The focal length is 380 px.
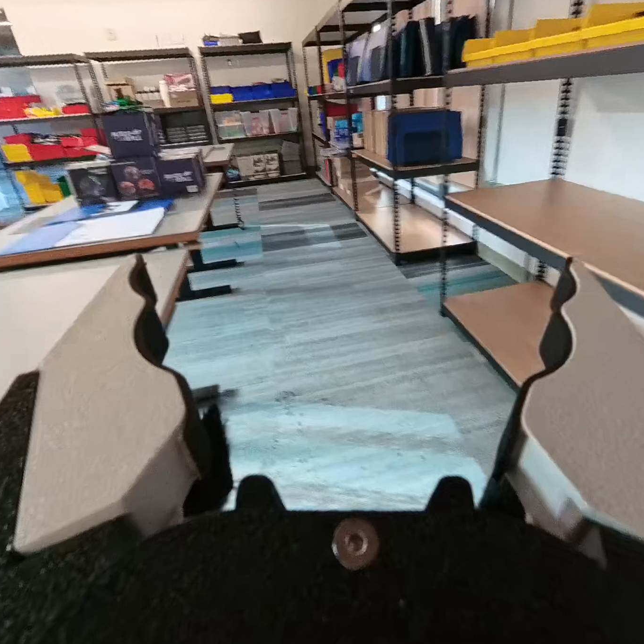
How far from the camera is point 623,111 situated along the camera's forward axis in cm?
135.3

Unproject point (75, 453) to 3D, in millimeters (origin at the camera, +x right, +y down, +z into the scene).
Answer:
(-40, 21, 70)

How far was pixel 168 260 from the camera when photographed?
3.869 ft

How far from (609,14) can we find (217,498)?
66.69 inches

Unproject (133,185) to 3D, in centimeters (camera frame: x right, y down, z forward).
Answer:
(-85.1, -64.2, 176.4)

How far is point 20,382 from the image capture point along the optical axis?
84 mm

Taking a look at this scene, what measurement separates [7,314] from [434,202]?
3102mm

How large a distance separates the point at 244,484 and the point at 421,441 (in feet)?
4.71

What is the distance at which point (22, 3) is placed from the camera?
4685 millimetres

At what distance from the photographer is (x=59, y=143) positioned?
16.308 feet

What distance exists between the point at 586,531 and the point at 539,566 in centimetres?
1.6

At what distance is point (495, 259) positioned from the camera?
2478mm

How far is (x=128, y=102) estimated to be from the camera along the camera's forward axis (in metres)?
4.90

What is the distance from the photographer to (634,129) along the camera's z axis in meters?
1.33

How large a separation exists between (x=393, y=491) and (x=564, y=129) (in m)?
1.74

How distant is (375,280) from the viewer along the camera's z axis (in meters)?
2.51

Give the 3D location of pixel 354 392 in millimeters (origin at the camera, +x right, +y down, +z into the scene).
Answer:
(148, 278, 1644)

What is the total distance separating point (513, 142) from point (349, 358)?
5.167 feet
